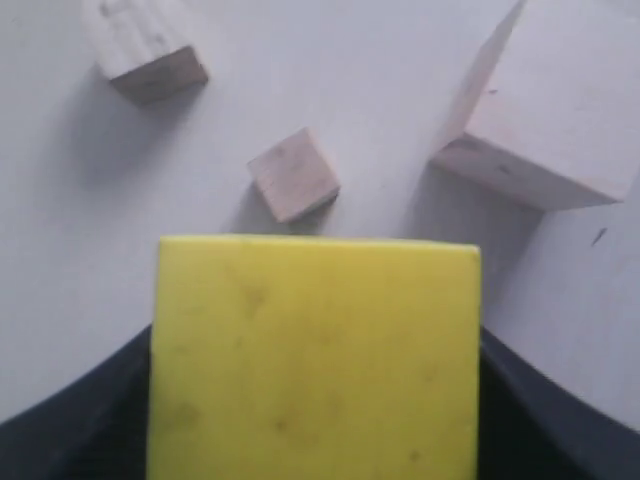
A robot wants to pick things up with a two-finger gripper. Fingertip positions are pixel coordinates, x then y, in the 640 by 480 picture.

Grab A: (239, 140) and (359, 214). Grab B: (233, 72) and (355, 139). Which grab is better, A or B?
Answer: A

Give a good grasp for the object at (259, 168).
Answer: [[251, 208], [341, 157]]

